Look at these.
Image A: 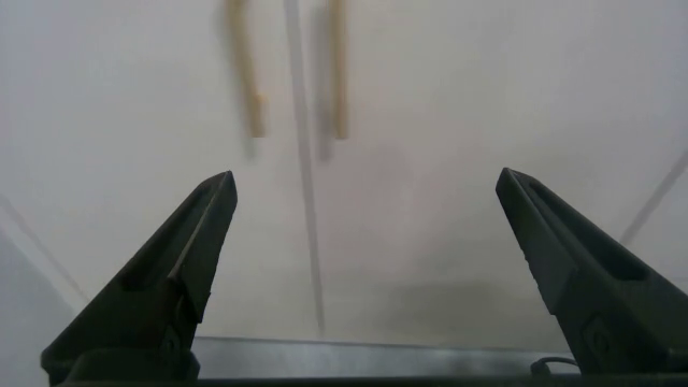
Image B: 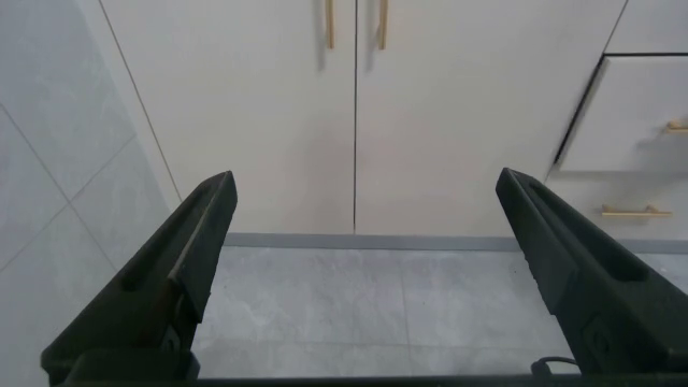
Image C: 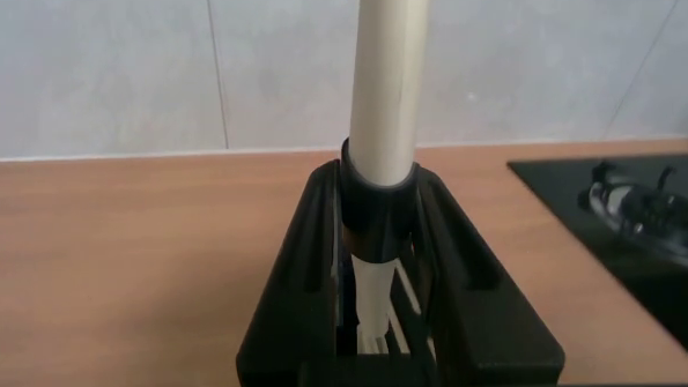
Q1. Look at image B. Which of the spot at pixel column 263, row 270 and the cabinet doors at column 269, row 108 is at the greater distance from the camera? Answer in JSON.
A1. {"estimate": "spot at pixel column 263, row 270"}

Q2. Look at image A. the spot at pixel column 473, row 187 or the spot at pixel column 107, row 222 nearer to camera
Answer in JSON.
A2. {"estimate": "spot at pixel column 473, row 187"}

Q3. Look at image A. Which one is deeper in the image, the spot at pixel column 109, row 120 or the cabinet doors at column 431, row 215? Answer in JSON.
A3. {"estimate": "cabinet doors at column 431, row 215"}

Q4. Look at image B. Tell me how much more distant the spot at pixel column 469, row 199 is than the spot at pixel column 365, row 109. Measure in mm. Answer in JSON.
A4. {"estimate_mm": 149}

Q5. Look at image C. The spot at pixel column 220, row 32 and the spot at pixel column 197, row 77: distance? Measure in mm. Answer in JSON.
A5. {"estimate_mm": 77}

